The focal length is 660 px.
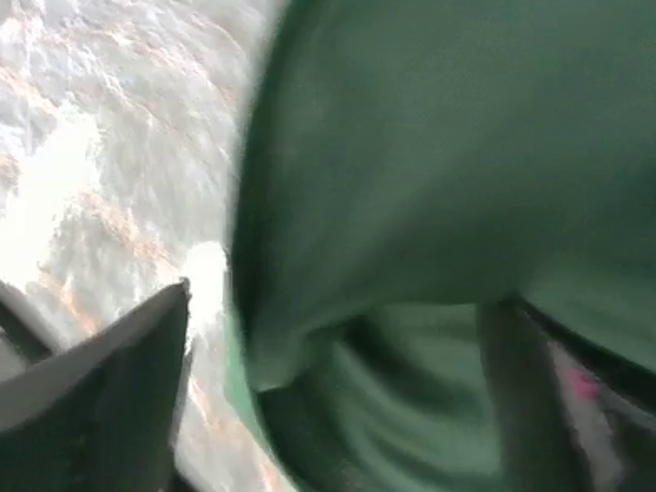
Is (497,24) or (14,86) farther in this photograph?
(14,86)

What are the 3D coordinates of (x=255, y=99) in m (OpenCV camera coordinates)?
(-0.020, -0.040, 0.176)

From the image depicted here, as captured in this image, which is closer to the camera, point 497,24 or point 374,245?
point 497,24

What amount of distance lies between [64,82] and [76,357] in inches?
5.27

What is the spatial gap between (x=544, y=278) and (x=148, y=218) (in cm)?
12.3

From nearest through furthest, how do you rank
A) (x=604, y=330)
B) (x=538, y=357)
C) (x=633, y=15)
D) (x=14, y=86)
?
(x=538, y=357) → (x=633, y=15) → (x=604, y=330) → (x=14, y=86)

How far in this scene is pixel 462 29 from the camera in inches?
5.89

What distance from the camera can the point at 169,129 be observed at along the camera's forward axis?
196 mm

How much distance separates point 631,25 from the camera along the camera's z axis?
132 millimetres

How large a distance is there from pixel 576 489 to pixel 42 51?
0.649 feet

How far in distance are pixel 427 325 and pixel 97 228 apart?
11.7 cm

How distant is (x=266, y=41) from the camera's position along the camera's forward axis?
171mm

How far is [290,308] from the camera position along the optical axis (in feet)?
0.616

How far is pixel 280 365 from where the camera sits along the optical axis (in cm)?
19.2

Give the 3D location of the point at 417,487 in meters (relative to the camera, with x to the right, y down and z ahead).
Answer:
(0.026, 0.070, 0.192)

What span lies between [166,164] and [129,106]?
21 millimetres

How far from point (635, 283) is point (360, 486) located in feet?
0.338

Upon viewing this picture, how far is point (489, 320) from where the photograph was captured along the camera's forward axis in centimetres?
13.8

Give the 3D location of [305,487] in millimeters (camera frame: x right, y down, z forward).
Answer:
(-7, 74, 205)

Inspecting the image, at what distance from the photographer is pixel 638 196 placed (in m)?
0.142

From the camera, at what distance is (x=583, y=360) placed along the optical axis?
97mm

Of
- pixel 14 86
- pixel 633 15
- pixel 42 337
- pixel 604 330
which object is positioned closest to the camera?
pixel 633 15

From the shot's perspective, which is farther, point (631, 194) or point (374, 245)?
point (374, 245)
